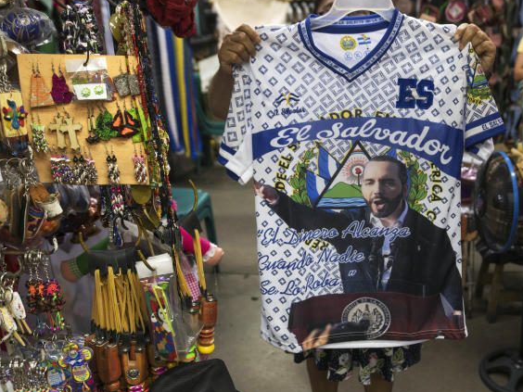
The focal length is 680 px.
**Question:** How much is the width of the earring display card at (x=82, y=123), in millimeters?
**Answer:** 265 mm

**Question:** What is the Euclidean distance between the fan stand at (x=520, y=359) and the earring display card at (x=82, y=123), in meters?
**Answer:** 1.68 m

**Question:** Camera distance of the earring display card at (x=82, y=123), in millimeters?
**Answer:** 1317 mm

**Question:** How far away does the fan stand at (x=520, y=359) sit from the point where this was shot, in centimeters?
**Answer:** 237 cm

